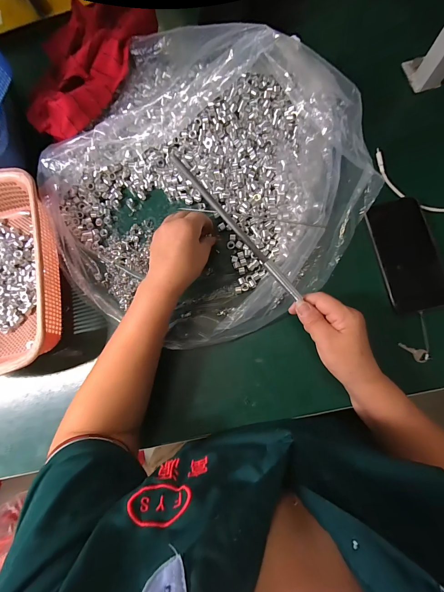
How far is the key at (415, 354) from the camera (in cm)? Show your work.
Endpoints: (398, 345), (429, 353)
Real size ~ 4.4 cm
Size in pixels = sqrt((429 - 398)**2 + (353 - 345)**2) = 32 px
Focal length ~ 280 px
Distance = focal length * real size / size in pixels = 280 * 4.4 / 32 = 38.5 cm
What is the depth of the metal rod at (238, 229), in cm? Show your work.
Endpoints: (170, 156), (301, 301)
Real size ~ 22.3 cm
Size in pixels = sqrt((301 - 170)**2 + (301 - 156)**2) = 195 px
Distance = focal length * real size / size in pixels = 280 * 22.3 / 195 = 32.0 cm
